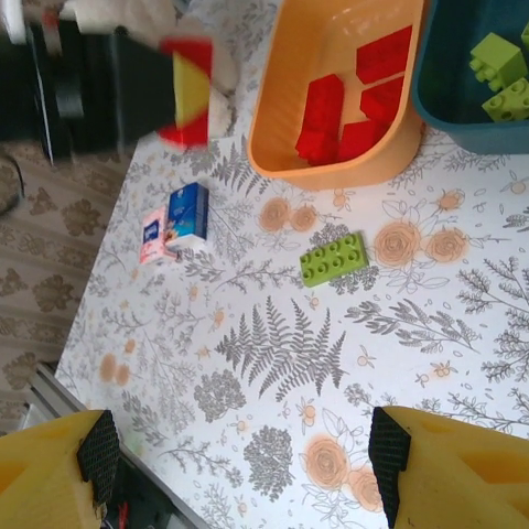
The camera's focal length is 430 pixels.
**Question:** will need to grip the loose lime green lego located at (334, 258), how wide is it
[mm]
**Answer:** About 33 mm across.

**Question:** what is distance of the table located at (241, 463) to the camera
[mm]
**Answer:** Looks like 413 mm.

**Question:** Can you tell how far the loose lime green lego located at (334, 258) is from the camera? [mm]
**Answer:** 393 mm.

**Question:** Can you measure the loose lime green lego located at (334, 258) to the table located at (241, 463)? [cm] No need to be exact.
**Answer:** Roughly 22 cm in a straight line.

